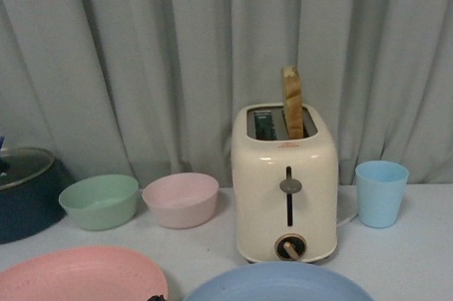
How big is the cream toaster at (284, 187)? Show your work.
Physical size: about 19.6 cm
Edge pixels: (284, 118), (284, 259)
Size in the image = 259 - 118 = 141 px
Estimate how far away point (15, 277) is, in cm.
49.7
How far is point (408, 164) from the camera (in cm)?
70.9
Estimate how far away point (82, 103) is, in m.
0.627
